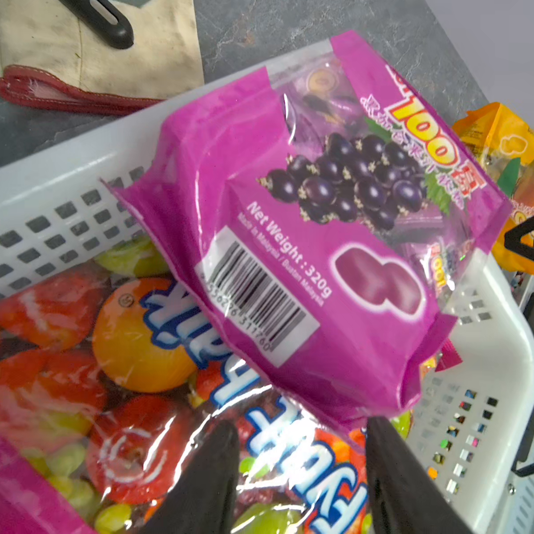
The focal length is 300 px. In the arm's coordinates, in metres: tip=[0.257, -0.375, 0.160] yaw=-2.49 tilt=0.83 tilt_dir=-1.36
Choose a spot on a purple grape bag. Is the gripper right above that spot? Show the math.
Purple grape bag: at (321, 231)
Going straight down, the gripper lands at: (247, 403)
Error right in the image ≈ 0.009 m
Error up in the image ≈ 0.064 m
Image right, in the arm's axes = (cos(yaw), sin(yaw)) = (cos(-2.49), sin(-2.49)) = (-0.795, -0.606)
Image up, in the arm's axes = (-sin(yaw), cos(yaw)) = (0.606, -0.795)
Move = error right × image right + error up × image up = 0.009 × (-0.795, -0.606) + 0.064 × (0.606, -0.795) = (0.032, -0.056) m
New position = tip + move = (0.257, -0.375) + (0.032, -0.056) = (0.289, -0.431) m
Distance to move = √(0.032² + (-0.056)²) = 0.064 m
Lined up (within 0.02 m)? 0.064 ≥ 0.02, so no
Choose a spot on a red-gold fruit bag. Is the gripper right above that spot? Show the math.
Red-gold fruit bag: at (76, 370)
Going straight down, the gripper lands at: (247, 403)
Error right in the image ≈ -0.071 m
Error up in the image ≈ 0.017 m
Image right, in the arm's axes = (cos(yaw), sin(yaw)) = (cos(-2.49), sin(-2.49)) = (-0.795, -0.606)
Image up, in the arm's axes = (-sin(yaw), cos(yaw)) = (0.606, -0.795)
Move = error right × image right + error up × image up = -0.071 × (-0.795, -0.606) + 0.017 × (0.606, -0.795) = (0.067, 0.030) m
New position = tip + move = (0.257, -0.375) + (0.067, 0.030) = (0.324, -0.345) m
Distance to move = √(0.067² + 0.030²) = 0.073 m
Lined up (within 0.02 m)? 0.073 ≥ 0.02, so no
